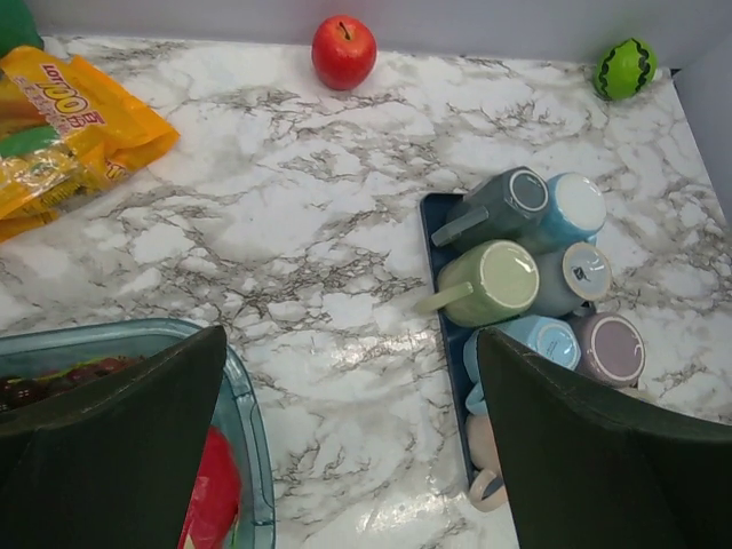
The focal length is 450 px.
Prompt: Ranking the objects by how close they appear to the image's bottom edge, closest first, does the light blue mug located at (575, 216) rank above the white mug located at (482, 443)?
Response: no

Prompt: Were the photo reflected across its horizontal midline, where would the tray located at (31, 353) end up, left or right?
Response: left

